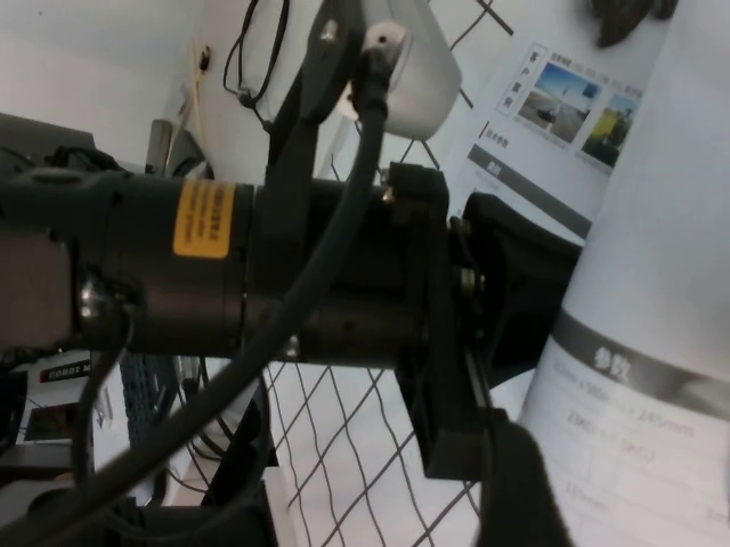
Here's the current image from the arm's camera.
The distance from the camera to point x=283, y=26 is 595 mm.
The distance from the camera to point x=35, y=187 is 196 mm.
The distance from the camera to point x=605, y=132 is 289 mm.
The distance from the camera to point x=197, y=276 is 194 mm.
